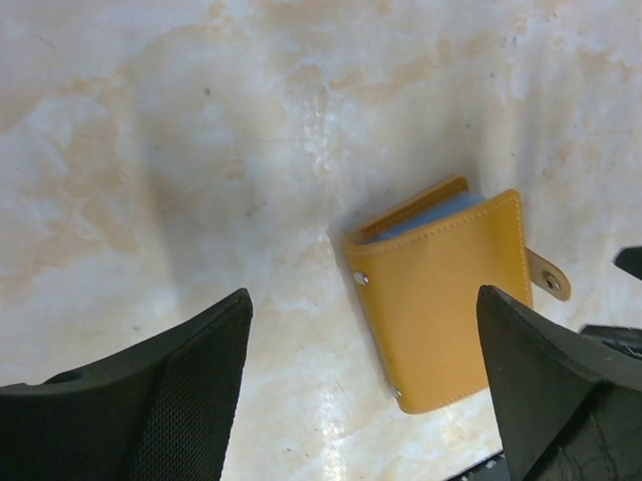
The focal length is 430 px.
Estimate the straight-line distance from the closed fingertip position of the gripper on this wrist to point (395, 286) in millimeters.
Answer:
40

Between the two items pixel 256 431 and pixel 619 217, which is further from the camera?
pixel 619 217

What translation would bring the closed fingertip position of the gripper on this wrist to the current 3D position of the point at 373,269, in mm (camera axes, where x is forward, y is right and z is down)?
(32, 6, -7)

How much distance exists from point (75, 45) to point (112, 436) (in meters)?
0.12

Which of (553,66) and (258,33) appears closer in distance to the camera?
(258,33)

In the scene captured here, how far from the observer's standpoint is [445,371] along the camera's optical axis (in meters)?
0.21

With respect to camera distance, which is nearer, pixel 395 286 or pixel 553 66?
pixel 395 286

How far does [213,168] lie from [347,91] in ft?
0.20

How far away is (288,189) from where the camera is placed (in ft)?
0.57

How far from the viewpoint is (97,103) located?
14.0 cm

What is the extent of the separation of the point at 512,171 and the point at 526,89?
0.135 ft

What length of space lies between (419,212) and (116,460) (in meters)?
0.16

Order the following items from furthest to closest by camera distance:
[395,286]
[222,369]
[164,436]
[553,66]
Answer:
[553,66] → [395,286] → [222,369] → [164,436]

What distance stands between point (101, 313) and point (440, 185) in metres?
0.15

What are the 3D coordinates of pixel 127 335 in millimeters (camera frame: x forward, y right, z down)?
(166, -70, 35)

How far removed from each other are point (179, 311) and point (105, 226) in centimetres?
4.1

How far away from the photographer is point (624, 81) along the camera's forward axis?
0.764ft

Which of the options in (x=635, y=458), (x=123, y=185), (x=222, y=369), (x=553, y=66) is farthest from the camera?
(x=553, y=66)

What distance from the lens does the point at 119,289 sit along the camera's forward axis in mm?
160

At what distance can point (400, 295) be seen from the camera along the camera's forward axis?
18.7 centimetres

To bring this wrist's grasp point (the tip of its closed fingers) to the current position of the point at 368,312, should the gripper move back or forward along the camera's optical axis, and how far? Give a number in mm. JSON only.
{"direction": "forward", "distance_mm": 48}

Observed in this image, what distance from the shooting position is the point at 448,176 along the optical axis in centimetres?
20.3

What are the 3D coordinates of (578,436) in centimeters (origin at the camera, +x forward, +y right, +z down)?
(7.3, 4.6, 3.6)

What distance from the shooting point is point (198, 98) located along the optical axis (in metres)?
0.15

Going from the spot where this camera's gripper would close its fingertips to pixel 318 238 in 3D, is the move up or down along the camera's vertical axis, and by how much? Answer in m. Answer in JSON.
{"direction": "up", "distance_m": 0.020}

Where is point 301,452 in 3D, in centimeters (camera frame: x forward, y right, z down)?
(21.7, -0.9, 10.6)

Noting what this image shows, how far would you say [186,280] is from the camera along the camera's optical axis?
168 mm
